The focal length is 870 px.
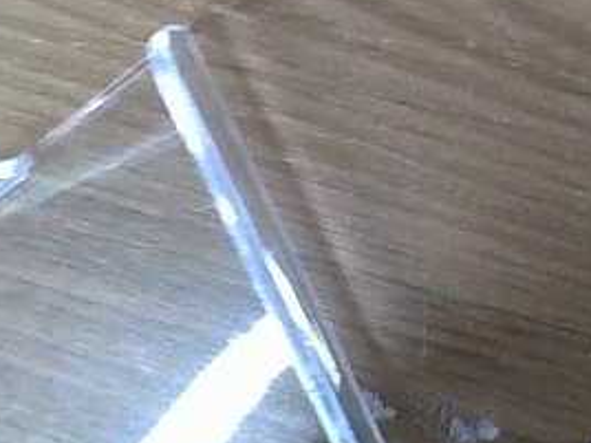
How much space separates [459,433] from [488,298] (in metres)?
0.017

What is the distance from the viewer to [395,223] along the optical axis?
10.1 cm

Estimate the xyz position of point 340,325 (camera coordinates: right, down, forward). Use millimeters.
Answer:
(6, 13, 105)

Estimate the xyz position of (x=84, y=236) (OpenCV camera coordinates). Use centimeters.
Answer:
(-2.7, 0.2, 11.5)

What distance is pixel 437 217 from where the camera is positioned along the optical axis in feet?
0.326

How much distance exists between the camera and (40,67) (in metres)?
0.114

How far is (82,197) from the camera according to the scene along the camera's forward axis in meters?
0.114

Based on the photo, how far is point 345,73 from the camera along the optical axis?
0.101 metres

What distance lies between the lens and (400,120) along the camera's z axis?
99 millimetres

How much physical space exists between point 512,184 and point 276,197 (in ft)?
0.093

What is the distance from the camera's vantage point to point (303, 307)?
105 mm

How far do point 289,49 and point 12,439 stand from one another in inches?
2.60

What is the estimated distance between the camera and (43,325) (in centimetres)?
11.8

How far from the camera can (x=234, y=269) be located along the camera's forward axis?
108mm

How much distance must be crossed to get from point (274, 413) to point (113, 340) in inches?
0.93

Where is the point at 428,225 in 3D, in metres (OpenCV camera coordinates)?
(0.016, 0.001, 0.100)

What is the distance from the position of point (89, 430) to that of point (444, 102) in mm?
64

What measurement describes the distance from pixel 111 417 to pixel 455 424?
0.150ft
